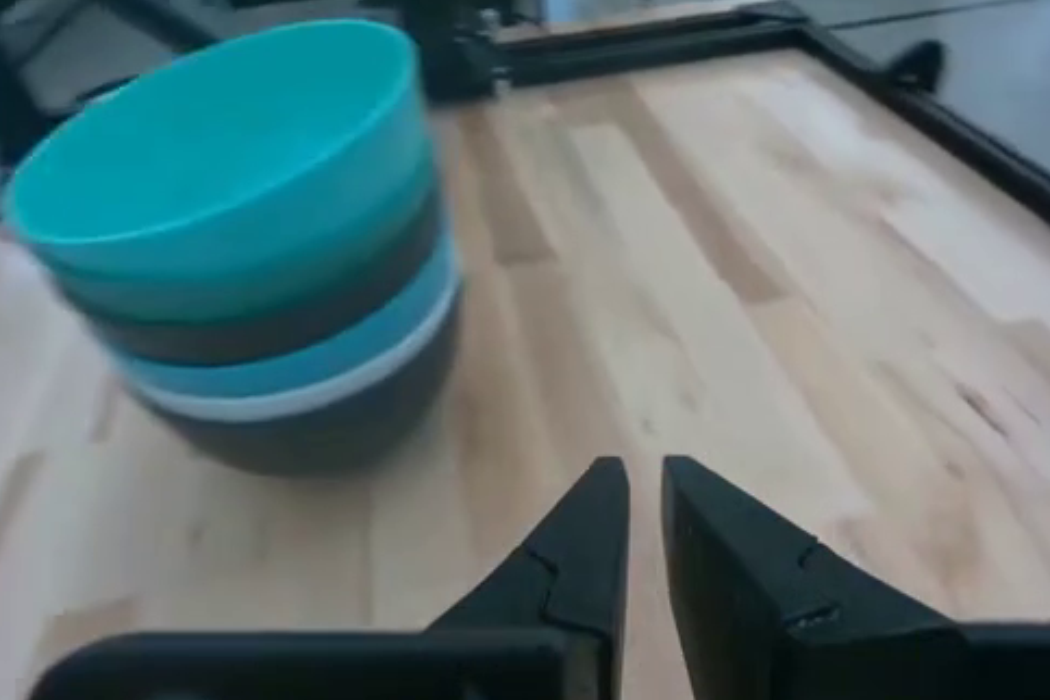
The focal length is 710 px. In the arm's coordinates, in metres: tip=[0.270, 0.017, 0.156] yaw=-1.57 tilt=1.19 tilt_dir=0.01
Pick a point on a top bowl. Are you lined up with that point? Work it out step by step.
Top bowl: at (207, 175)
Where the gripper would land, going straight down: below the picture
Offset right in the picture ≈ -0.173 m
Offset up in the picture ≈ 0.213 m
Picture right, in the arm's axes = (cos(yaw), sin(yaw)) = (cos(-1.57), sin(-1.57)) = (0.001, -1.000)
Picture up, in the arm's axes = (-sin(yaw), cos(yaw)) = (1.000, 0.001)
Move = offset right × picture right + offset up × picture up = -0.173 × (0.001, -1.000) + 0.213 × (1.000, 0.001) = (0.213, 0.173) m
Goal = tip + move = (0.270, 0.017) + (0.213, 0.173) = (0.483, 0.190) m
Distance to move = √(0.213² + 0.173²) = 0.274 m
Lined up (within 0.02 m)? 0.274 ≥ 0.02, so no
